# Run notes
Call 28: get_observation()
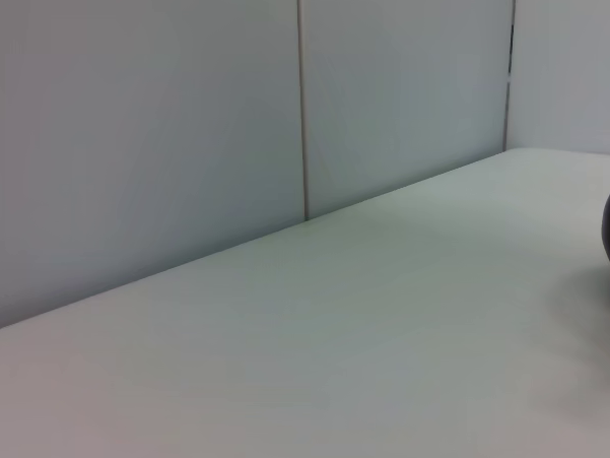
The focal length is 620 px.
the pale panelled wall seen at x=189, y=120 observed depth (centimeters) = 46.5
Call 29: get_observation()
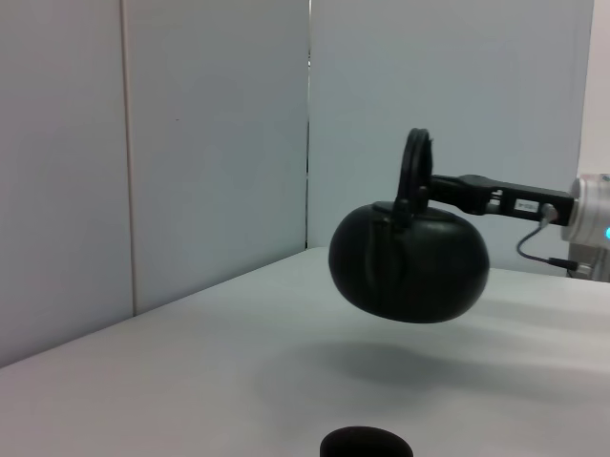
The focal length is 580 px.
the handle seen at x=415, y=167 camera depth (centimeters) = 41.2
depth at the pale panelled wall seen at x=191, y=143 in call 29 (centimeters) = 69.0
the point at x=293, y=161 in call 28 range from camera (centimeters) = 55.2
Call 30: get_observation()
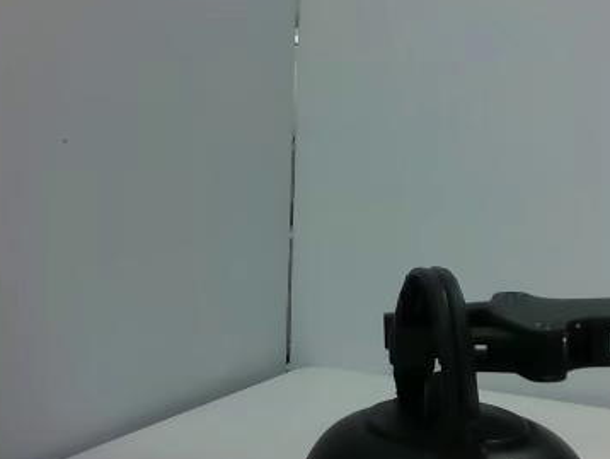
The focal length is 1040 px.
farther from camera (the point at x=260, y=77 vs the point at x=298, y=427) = point at x=260, y=77
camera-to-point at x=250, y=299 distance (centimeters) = 89.5
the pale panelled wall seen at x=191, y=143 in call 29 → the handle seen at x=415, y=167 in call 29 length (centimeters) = 35.4
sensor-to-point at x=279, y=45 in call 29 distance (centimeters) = 84.2
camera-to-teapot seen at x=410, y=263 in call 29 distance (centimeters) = 40.6
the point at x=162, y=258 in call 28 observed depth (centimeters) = 46.9
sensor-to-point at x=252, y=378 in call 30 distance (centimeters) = 90.3
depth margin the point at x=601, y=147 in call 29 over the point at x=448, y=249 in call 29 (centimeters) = 163.0
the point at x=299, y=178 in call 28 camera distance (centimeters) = 56.0
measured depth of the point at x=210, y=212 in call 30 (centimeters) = 82.8
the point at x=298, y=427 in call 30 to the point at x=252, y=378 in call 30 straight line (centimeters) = 14.9
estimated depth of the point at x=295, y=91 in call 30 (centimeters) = 94.9
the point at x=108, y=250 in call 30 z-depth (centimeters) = 71.1
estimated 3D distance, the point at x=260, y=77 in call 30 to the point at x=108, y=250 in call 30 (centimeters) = 24.7
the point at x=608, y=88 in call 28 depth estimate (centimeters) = 75.5
